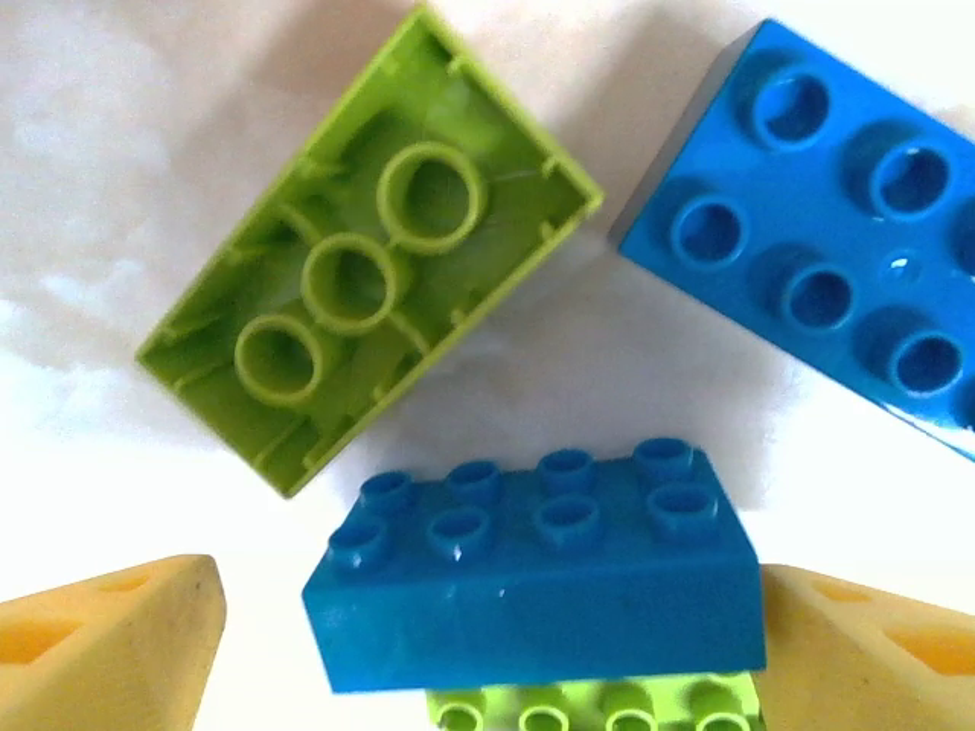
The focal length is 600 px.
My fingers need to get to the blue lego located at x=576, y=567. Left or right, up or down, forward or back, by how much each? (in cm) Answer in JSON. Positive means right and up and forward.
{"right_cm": 1.2, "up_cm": 1.5, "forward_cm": -1.0}

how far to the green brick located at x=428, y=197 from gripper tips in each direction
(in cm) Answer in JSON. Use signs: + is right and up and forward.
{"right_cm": -0.8, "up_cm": 5.7, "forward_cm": 1.7}

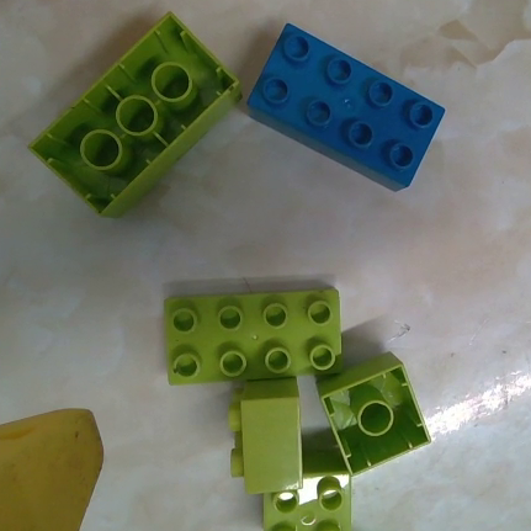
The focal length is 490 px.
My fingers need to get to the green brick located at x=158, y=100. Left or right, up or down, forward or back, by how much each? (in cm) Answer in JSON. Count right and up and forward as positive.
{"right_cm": -6.2, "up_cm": 4.9, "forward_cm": 10.0}

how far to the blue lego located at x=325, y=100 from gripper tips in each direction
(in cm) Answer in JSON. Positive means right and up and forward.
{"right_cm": -0.6, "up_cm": 4.9, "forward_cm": 10.2}

